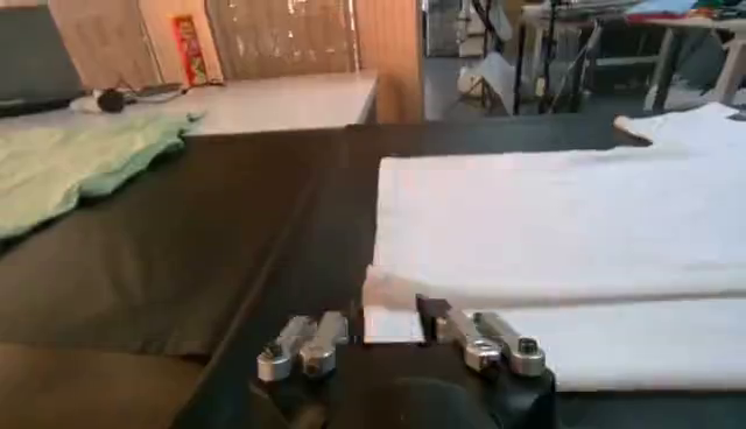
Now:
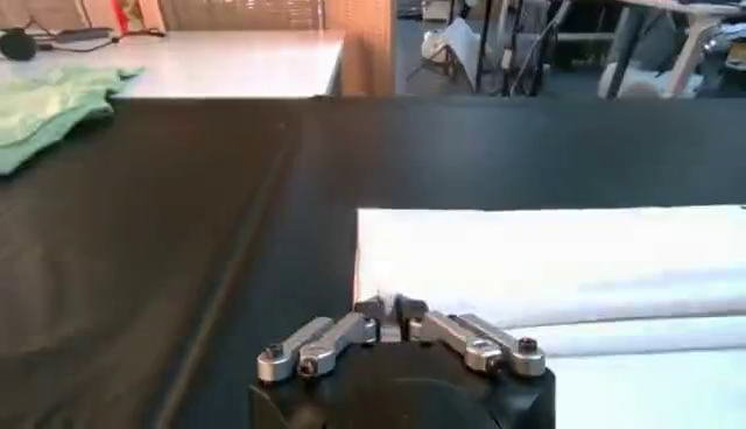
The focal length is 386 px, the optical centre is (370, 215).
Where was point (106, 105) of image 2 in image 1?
[179, 141]
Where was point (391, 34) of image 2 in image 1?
[418, 70]
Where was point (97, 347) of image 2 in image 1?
[179, 305]
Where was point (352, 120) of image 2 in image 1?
[380, 142]
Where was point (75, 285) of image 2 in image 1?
[161, 266]
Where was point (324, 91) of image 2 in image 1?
[358, 120]
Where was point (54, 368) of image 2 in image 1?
[151, 318]
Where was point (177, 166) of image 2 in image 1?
[235, 183]
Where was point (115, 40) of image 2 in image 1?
[185, 91]
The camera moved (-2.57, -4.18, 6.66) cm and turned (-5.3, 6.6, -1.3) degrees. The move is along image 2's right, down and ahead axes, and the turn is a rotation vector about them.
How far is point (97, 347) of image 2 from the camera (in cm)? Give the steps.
Match in image 1: (179, 305)
Lens distortion: small
Without the rotation = (179, 305) rotated by (5.3, -6.6, 1.3) degrees = (122, 268)
Parallax in y = 268 - 347 = -79 px
Pixels from centre = 268 - 215 = 53 px
Depth = (focal length × move down - pixels from centre × move ahead) / parallax = (386 × (-4.18) - 53 × 6.66) / (-79) = (-1613.48 - 352.98) / (-79) = -1966.46 / (-79) = 24.9 cm
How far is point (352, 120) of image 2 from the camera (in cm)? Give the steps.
Match in image 1: (380, 142)
Lens distortion: small
Without the rotation = (380, 142) rotated by (5.3, -6.6, 1.3) degrees = (337, 104)
Parallax in y = 104 - 120 = -16 px
Pixels from centre = 104 - 215 = -111 px
Depth = (focal length × move down - pixels from centre × move ahead) / parallax = (386 × (-4.18) - (-111) × 6.66) / (-16) = (-1613.48 - (-739.26)) / (-16) = -874.22 / (-16) = 54.6 cm
